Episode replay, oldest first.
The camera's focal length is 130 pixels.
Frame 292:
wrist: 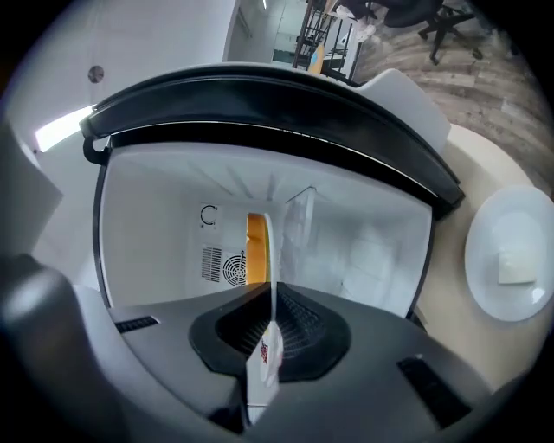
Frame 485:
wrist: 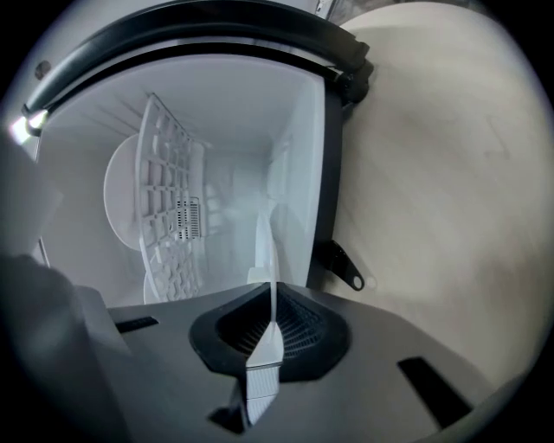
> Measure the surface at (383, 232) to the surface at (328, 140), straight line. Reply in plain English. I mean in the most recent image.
As the crow flies, the surface at (383, 232) to the surface at (328, 140) is 9 cm.
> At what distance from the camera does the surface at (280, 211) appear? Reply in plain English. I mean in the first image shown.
The distance from the camera to the surface at (280, 211) is 29 cm.
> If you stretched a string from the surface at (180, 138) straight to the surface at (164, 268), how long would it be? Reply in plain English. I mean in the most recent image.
The surface at (180, 138) and the surface at (164, 268) sit about 20 cm from each other.
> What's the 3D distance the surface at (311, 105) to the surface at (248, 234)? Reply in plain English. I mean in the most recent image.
The 3D distance between the surface at (311, 105) and the surface at (248, 234) comes to 27 cm.
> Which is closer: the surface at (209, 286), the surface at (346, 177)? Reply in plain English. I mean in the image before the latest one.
Of the surface at (209, 286) and the surface at (346, 177), the lower depth value goes to the surface at (346, 177).
